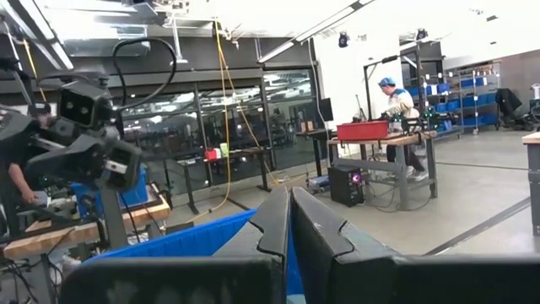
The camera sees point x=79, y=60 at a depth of 14.3 ft.
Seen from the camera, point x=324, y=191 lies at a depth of 14.1 ft.
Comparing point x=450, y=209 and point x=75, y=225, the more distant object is point x=450, y=209.
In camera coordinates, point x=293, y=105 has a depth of 18.6 ft.
